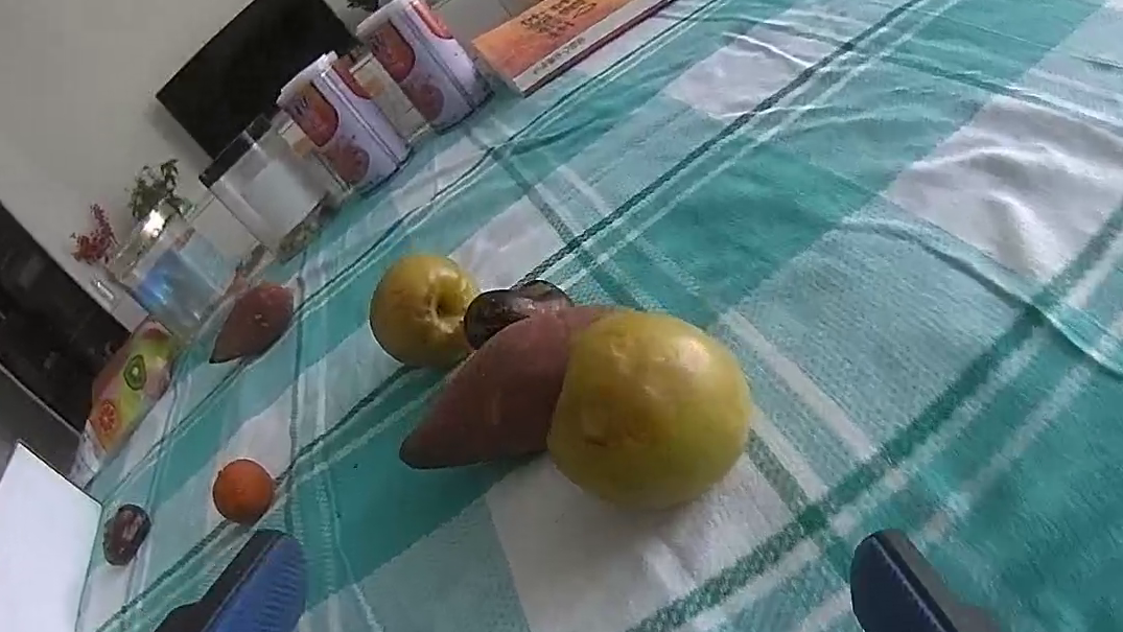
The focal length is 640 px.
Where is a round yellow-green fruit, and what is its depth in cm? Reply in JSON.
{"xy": [650, 424], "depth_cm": 14.5}
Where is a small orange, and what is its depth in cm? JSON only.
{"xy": [243, 490], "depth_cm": 27.5}
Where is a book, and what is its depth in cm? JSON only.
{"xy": [540, 42], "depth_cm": 47.4}
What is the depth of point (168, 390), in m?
0.53
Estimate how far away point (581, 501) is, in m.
0.19
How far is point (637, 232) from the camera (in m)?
0.27
